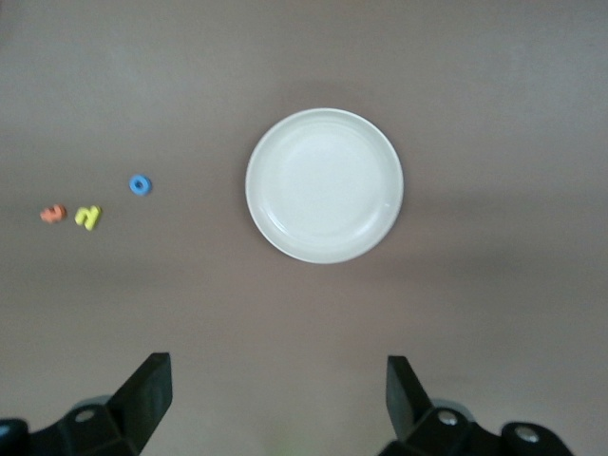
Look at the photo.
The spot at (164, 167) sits 19 inches from the camera.
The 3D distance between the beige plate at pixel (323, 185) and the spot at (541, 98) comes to 11 inches.
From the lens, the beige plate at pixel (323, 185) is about 19 inches away.
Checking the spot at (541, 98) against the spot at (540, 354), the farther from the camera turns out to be the spot at (540, 354).
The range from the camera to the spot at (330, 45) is 17 inches.
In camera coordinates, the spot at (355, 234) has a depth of 20 inches.
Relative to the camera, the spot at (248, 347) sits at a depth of 22 inches.
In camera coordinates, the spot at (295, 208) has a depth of 19 inches.
